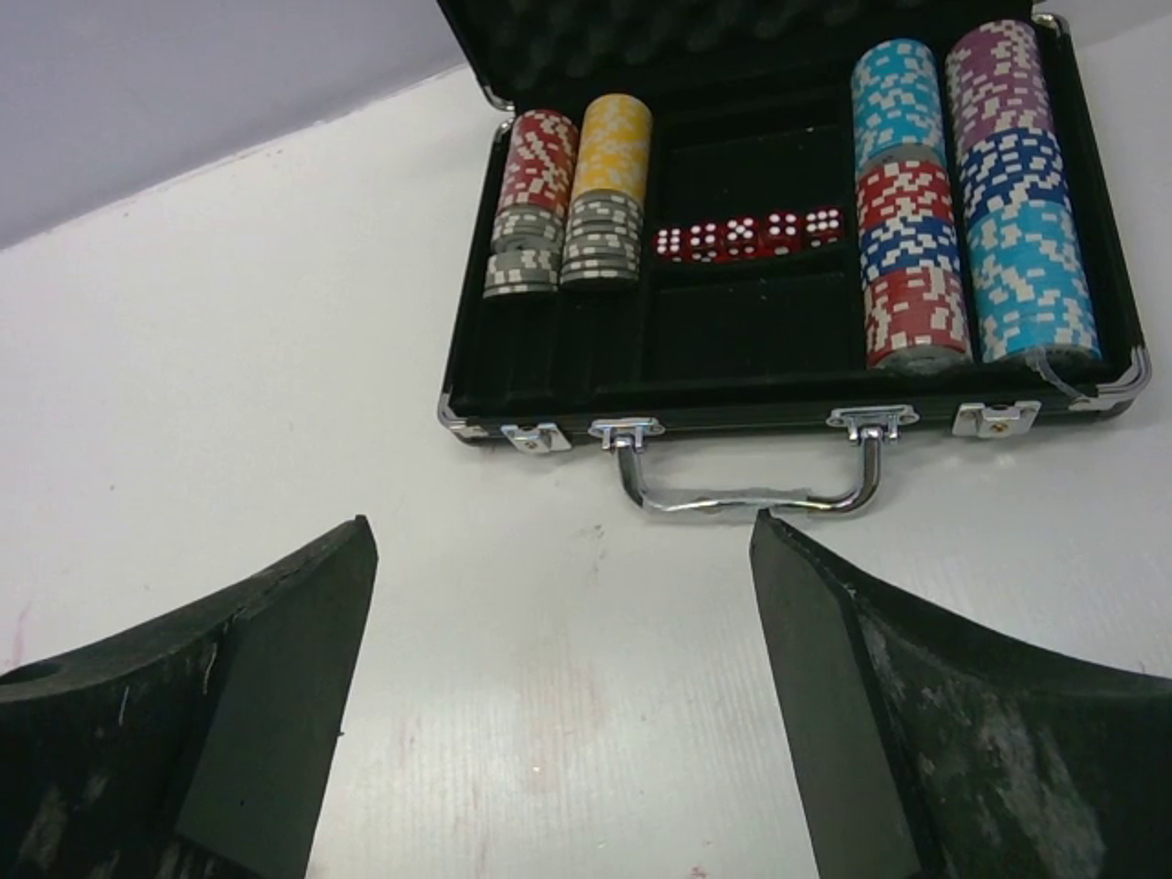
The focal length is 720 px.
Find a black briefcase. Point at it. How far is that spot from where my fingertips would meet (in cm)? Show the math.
Where the fingertips would meet: at (561, 538), depth ≈ 14.9 cm
Black briefcase: at (733, 400), depth ≈ 30.8 cm
Forward = object depth - fingertip depth = 30.8 - 14.9 = 15.9 cm
Right of the fingertips ≈ 6.7 cm
Down from the fingertips ≈ -3.8 cm
Distance = √(forward² + right² + down²) = √(15.9² + 6.7² + (-3.8)²) = 17.7 cm
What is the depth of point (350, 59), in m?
0.523
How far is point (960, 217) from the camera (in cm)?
31.8
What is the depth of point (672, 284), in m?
0.369
